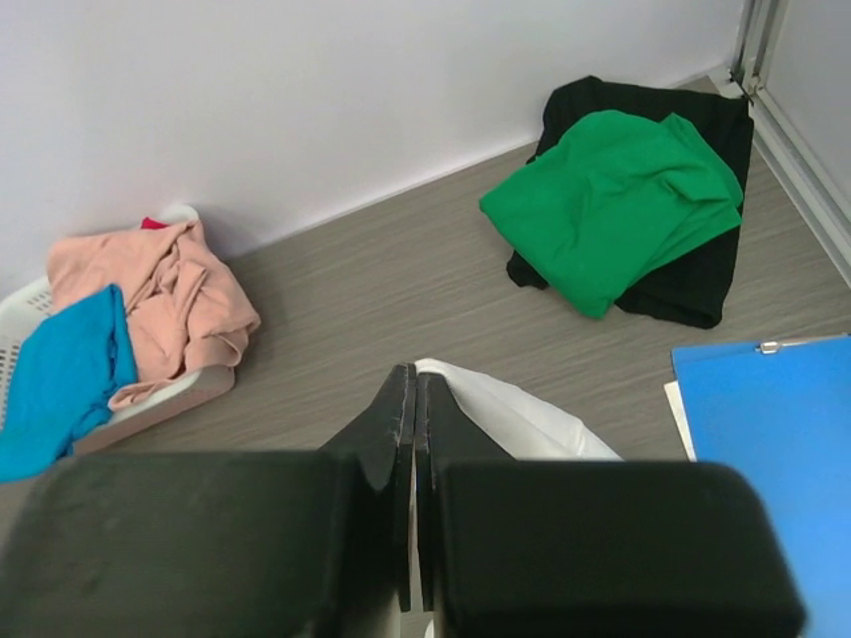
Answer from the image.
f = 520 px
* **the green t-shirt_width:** 20.6 centimetres
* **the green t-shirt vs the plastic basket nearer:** the green t-shirt
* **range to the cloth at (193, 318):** 55.3 centimetres
